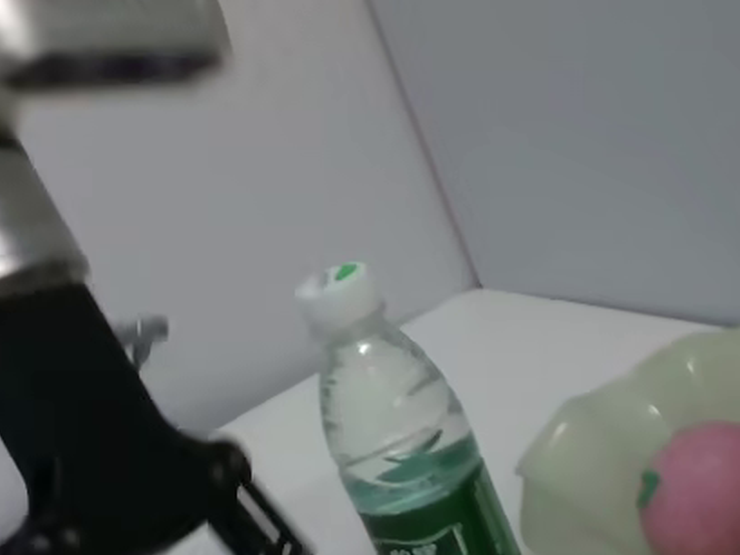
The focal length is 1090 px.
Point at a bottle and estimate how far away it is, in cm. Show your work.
Location: (402, 445)
Edge pixels: (346, 486), (473, 434)
Size in pixels = sqrt((473 - 346)^2 + (486 - 434)^2) = 137 px
Real size ≈ 5.8 cm
Depth = focal length * real size / size in pixels = 1090 * 5.8 / 137 = 46.1 cm
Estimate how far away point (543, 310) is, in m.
0.826
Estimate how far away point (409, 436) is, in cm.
44.3
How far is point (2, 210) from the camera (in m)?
0.338
